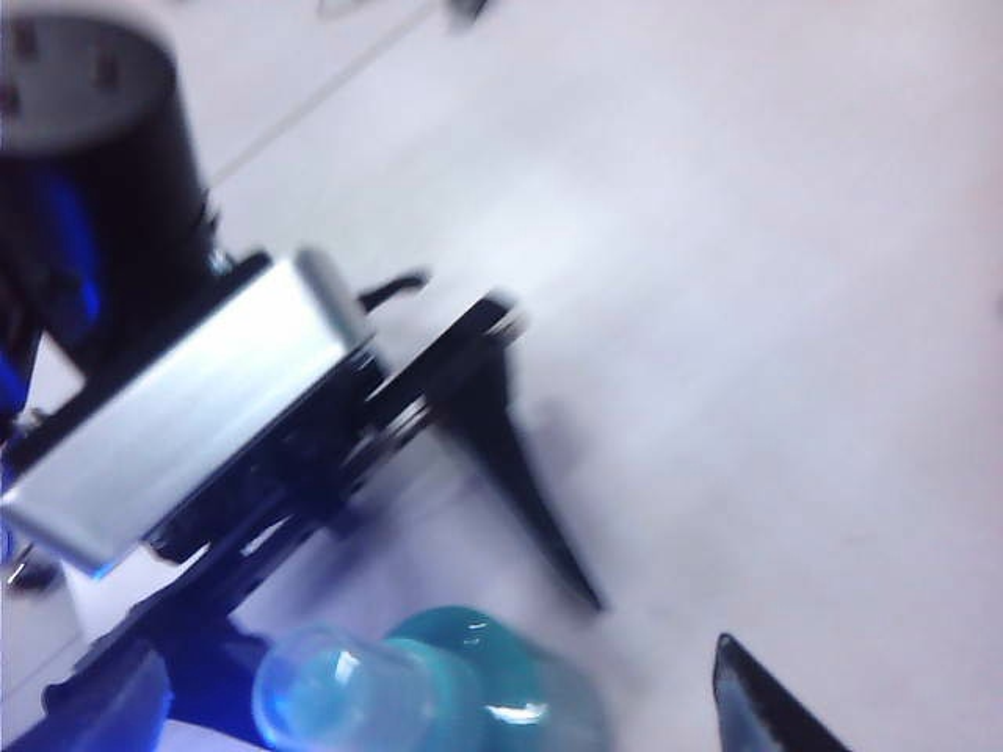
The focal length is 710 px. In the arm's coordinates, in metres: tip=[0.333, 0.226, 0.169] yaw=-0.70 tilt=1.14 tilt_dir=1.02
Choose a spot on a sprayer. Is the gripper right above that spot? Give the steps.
Sprayer: at (510, 690)
Spot straight below the gripper: (627, 749)
Offset right in the picture ≈ -0.011 m
Offset up in the picture ≈ 0.005 m
Picture right, in the arm's axes = (cos(yaw), sin(yaw)) = (cos(-0.70), sin(-0.70)) = (0.765, -0.644)
Picture up, in the arm's axes = (-sin(yaw), cos(yaw)) = (0.644, 0.765)
Move = offset right × picture right + offset up × picture up = -0.011 × (0.765, -0.644) + 0.005 × (0.644, 0.765) = (-0.005, 0.011) m
Goal = tip + move = (0.333, 0.226) + (-0.005, 0.011) = (0.328, 0.237) m
Distance to move = √((-0.005)² + 0.011²) = 0.012 m
Lined up (within 0.02 m)? 0.012 < 0.02, so yes
